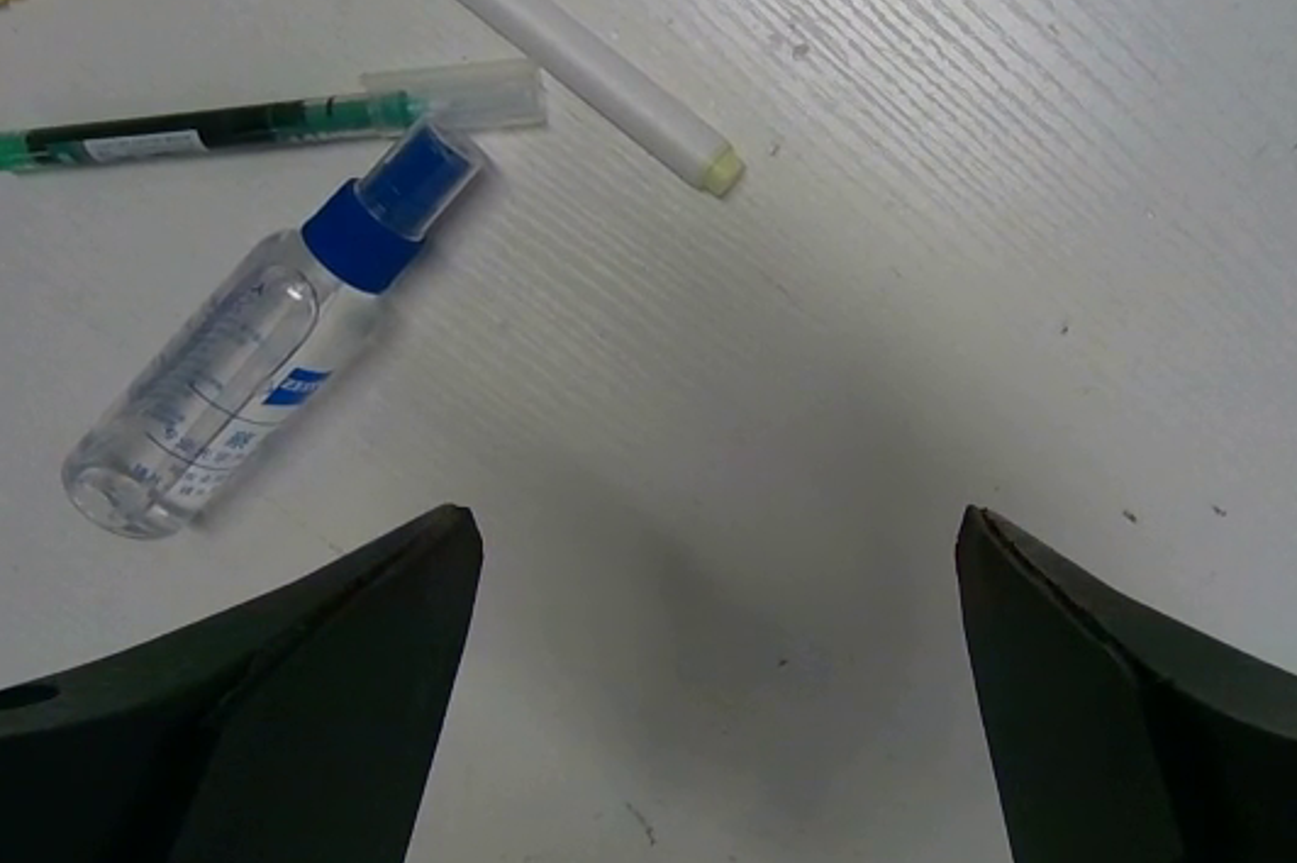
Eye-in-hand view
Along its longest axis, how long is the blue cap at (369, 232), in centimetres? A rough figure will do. I'd put the blue cap at (369, 232) at 4 cm.
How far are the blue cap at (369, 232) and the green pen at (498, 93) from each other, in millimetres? They're about 45 mm apart.
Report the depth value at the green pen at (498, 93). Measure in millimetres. 226 mm, roughly.
